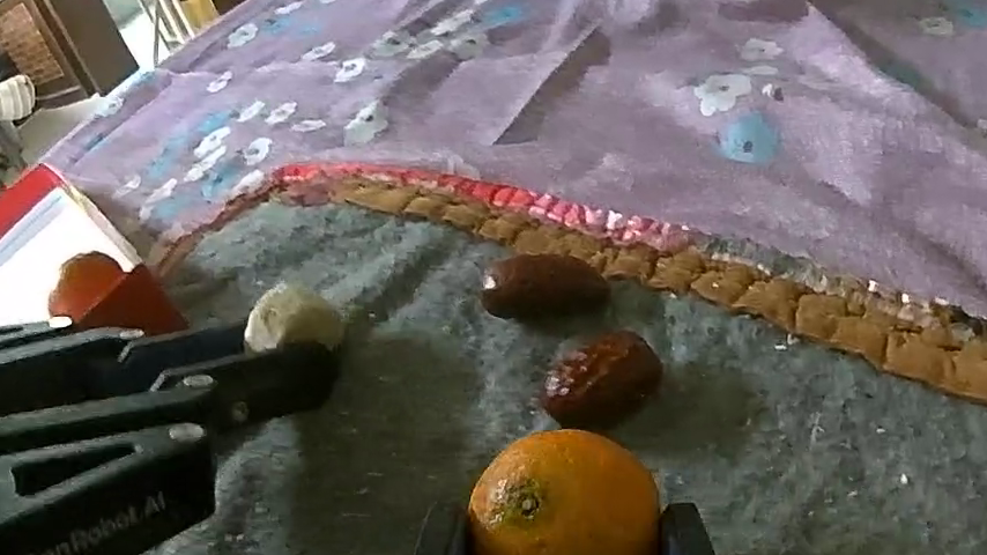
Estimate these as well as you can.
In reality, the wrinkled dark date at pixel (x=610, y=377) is 1.9 cm wide.
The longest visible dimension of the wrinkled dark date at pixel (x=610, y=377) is 2.8 cm.
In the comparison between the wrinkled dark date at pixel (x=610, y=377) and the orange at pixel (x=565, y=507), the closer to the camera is the orange.
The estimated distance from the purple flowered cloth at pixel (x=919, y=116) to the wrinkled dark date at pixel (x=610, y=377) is 13.6 cm.
